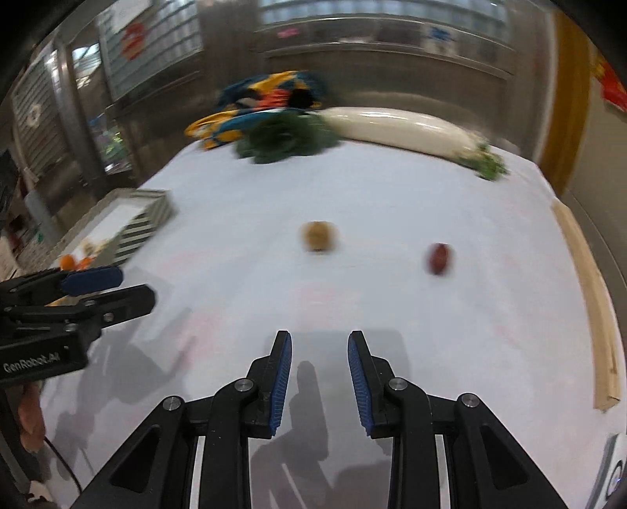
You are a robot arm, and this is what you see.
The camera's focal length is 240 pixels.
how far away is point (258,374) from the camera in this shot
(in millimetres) Around 86 millimetres.
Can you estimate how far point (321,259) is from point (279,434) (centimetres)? Around 14 centimetres.
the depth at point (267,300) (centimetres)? Around 18 centimetres.
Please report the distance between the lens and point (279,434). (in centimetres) Around 12 centimetres.
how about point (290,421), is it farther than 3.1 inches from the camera Yes.
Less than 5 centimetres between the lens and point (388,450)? No.
